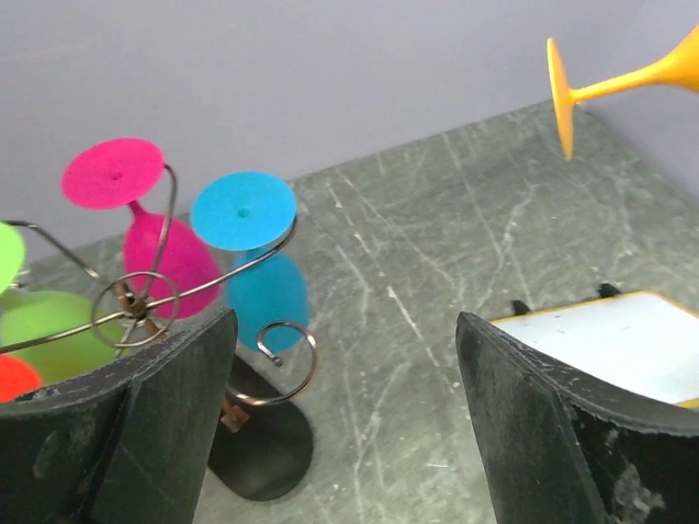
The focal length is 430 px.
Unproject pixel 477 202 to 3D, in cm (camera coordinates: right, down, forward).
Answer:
(23.0, -10.7, 77.1)

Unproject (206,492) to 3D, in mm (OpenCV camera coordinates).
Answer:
(-169, 273, 501)

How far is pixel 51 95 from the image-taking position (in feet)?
1.642

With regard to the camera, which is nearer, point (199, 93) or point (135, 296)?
point (135, 296)

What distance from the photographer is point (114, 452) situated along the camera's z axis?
0.081 m

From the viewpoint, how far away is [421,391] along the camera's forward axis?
22.76 inches

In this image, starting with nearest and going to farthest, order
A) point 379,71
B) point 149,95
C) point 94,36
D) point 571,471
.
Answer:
point 571,471
point 94,36
point 149,95
point 379,71

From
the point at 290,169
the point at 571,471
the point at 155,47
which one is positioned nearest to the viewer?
the point at 571,471

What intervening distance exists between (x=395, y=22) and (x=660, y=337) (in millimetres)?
563

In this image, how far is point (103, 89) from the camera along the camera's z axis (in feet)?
1.714

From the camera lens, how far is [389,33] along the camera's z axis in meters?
0.639

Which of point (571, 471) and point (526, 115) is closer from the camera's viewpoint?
point (571, 471)

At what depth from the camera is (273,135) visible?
69.3 centimetres

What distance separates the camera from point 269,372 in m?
0.586

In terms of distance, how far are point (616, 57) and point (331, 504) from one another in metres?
0.984

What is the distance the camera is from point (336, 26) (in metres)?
0.595

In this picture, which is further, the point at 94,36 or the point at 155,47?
the point at 155,47

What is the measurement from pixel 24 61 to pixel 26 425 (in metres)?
0.562

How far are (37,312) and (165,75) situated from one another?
35.3 cm

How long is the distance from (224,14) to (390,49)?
26.1 centimetres

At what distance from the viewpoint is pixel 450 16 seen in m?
0.664

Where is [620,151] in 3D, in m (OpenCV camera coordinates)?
(0.546, -0.222, 0.859)

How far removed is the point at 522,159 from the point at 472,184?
0.132 m
